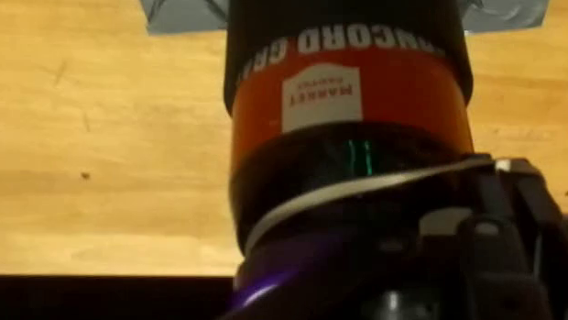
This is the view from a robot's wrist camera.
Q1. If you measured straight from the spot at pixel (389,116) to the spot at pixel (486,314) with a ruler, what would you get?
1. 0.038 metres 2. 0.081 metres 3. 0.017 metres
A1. 2

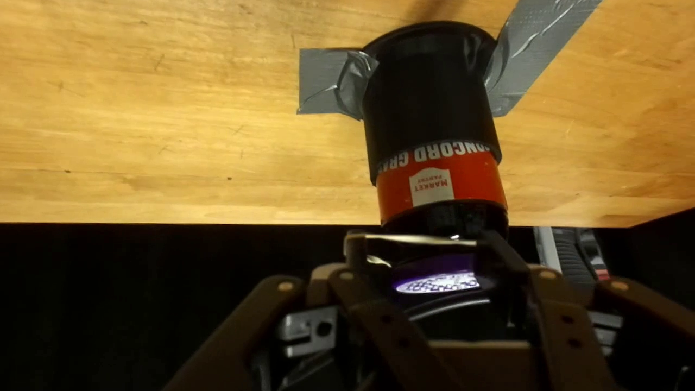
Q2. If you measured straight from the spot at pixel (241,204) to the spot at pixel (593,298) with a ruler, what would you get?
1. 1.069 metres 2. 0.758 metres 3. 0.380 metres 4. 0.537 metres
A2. 3

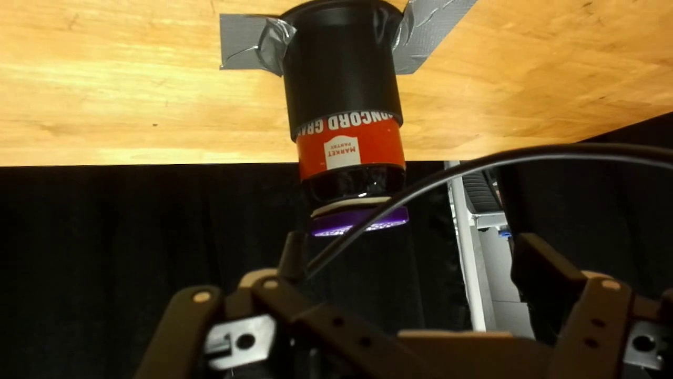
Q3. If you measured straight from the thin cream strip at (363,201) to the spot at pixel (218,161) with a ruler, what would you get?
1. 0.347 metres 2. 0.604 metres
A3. 1

